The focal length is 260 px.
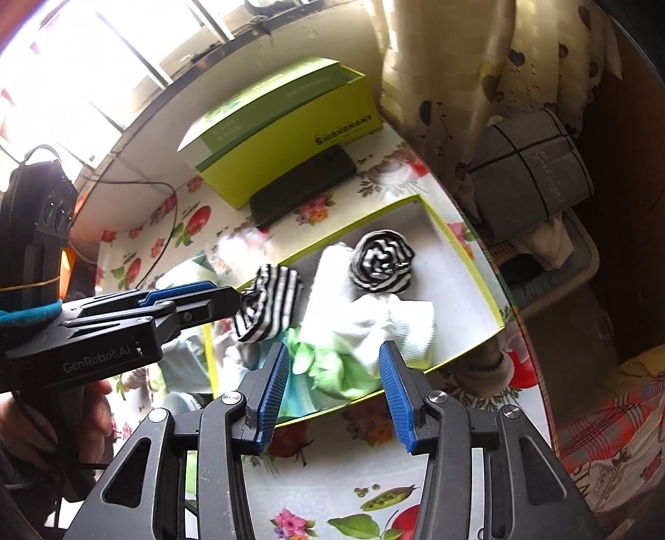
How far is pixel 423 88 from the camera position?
0.871 feet

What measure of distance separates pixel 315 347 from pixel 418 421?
15.4cm

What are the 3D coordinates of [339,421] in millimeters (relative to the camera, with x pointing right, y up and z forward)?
(7, -131, 215)

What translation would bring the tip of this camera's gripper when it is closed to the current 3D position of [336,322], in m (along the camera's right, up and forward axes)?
(0.002, 0.005, 0.071)

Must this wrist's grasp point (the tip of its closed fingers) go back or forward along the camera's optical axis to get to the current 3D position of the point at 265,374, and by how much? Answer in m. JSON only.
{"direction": "back", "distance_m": 0.035}

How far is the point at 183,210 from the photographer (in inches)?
18.62

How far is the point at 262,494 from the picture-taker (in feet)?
0.679

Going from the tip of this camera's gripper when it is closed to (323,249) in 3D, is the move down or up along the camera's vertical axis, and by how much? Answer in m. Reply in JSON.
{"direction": "up", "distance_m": 0.071}

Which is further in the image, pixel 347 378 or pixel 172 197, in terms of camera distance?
pixel 172 197

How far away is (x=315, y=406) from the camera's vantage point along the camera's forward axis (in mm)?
212

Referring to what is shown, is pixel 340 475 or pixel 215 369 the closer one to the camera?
pixel 340 475

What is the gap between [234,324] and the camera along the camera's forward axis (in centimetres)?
24.4

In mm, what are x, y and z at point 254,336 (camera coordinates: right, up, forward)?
(-70, -48, 218)

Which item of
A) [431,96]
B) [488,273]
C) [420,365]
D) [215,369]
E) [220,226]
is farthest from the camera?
[220,226]

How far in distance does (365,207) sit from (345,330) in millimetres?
163

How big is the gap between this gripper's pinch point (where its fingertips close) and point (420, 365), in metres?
0.088

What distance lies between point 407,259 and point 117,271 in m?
0.677

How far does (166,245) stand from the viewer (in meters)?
0.446

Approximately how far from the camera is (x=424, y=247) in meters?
0.243

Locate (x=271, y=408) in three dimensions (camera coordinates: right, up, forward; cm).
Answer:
(-2.2, -4.6, 8.3)

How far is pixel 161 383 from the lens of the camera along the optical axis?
0.275m

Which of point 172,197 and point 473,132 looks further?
point 172,197

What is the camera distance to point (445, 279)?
0.733 ft

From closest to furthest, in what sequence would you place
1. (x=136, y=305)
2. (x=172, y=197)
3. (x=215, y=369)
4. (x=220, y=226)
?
(x=136, y=305), (x=215, y=369), (x=220, y=226), (x=172, y=197)

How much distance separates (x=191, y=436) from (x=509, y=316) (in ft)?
0.780

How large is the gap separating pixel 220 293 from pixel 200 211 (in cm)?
38.1

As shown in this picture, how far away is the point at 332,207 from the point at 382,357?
237 mm
